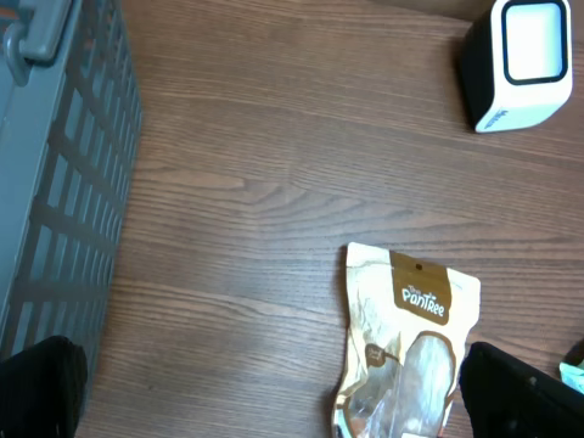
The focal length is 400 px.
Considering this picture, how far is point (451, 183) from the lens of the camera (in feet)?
1.484

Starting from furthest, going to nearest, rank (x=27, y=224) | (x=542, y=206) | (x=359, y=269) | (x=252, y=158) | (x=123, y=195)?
(x=542, y=206) → (x=252, y=158) → (x=359, y=269) → (x=123, y=195) → (x=27, y=224)

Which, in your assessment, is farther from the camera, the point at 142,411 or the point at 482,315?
the point at 482,315

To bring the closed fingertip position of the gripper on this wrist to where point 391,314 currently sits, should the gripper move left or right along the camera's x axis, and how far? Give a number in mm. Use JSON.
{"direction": "right", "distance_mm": 96}

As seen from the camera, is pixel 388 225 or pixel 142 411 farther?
pixel 388 225

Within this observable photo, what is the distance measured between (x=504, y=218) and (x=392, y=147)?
0.148 m

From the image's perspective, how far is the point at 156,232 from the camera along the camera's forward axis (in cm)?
39.2

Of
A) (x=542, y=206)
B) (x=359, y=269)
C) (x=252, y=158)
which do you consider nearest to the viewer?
(x=359, y=269)

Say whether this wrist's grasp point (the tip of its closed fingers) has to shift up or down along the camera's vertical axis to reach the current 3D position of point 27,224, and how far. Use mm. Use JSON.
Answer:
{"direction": "up", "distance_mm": 32}

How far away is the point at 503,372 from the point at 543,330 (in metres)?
0.426

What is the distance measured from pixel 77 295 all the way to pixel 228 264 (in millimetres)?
166

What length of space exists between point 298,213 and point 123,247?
0.181 meters

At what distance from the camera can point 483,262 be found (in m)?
0.439

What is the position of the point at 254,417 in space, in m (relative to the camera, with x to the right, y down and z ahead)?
(-0.036, 0.189, 0.372)

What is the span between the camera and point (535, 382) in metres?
0.074

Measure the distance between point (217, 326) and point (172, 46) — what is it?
310 mm

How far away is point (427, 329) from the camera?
0.382m

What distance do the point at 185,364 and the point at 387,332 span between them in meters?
0.193

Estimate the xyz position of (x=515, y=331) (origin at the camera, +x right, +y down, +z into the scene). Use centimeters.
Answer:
(23.5, 11.9, 42.9)

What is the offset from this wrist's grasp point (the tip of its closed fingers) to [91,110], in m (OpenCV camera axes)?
(-0.112, -0.098, 0.131)

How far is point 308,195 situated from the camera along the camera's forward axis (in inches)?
16.71

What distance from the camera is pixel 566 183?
1.554ft

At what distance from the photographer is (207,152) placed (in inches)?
16.42

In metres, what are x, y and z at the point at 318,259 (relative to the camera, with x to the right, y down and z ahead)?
(0.026, 0.042, 0.412)

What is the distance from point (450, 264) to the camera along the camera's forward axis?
0.433 m

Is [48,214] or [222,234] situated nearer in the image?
[48,214]

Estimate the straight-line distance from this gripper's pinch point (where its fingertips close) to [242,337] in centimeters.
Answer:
30.5
